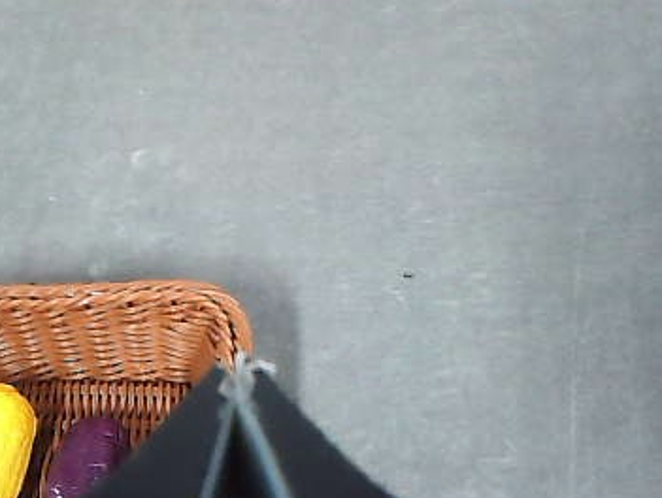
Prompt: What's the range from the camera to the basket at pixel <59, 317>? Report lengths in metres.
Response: 0.422

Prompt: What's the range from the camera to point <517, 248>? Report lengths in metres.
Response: 0.509

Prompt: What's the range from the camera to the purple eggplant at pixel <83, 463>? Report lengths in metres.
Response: 0.389

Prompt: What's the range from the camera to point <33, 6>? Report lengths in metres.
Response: 0.608

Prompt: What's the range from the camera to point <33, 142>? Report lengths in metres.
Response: 0.548

